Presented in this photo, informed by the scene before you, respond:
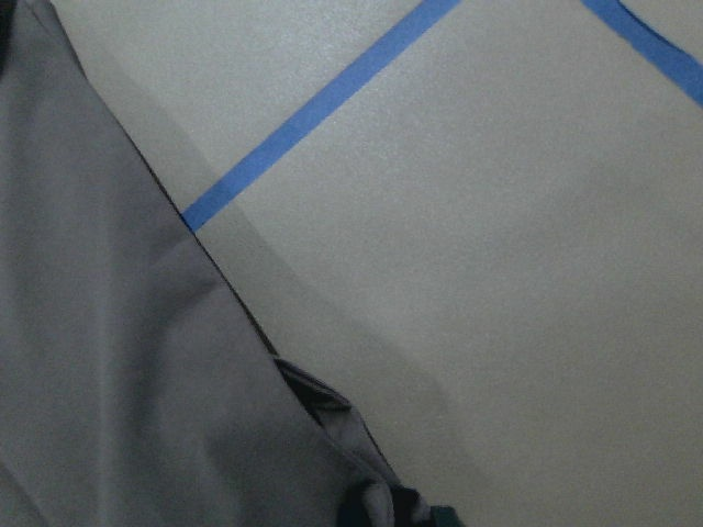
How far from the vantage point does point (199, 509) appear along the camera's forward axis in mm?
165

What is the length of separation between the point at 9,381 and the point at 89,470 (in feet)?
0.168

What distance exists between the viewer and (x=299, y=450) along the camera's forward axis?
6.33 inches

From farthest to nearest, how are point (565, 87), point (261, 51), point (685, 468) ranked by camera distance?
point (261, 51) > point (565, 87) > point (685, 468)

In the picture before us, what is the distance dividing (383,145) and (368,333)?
67 millimetres

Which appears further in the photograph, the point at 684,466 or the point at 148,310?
the point at 148,310

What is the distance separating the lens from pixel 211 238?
192 millimetres

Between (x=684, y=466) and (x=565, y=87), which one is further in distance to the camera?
(x=565, y=87)

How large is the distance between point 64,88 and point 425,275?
173mm

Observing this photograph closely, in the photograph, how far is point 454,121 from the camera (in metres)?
0.176

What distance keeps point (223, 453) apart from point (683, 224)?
16.1cm

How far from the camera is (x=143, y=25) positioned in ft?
0.707

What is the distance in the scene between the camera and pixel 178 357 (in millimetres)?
176

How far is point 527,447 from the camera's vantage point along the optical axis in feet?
0.509

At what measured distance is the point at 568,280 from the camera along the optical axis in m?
0.160

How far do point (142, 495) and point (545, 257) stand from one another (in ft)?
0.503

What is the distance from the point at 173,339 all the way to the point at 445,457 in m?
0.100

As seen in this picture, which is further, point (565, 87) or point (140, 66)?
point (140, 66)

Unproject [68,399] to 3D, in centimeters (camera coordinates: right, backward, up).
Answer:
(-10.5, -18.8, -5.1)

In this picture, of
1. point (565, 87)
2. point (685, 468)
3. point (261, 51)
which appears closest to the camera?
point (685, 468)

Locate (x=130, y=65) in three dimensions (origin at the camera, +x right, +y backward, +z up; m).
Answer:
(-0.094, -0.214, 0.083)

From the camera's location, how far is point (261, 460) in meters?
0.162

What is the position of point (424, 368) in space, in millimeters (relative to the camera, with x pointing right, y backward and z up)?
(23, -166, -35)
